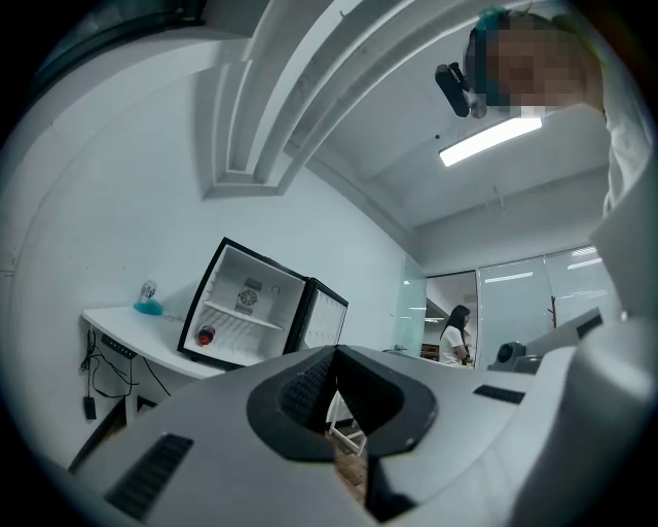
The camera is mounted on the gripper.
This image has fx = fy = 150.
For the log: distance between pixel x=411, y=291 and the fridge at pixel x=247, y=310?
A: 1.08 meters
B: 2.31 meters
C: 0.51 meters
D: 0.24 meters
B
Estimate the camera's range to the fridge at pixel x=247, y=310.
A: 0.71 meters
B: 0.36 meters
C: 0.18 meters
A
Which is closer to where the photo was taken from, pixel x=240, y=239 or pixel x=437, y=136?
A: pixel x=437, y=136
B: pixel x=240, y=239
B
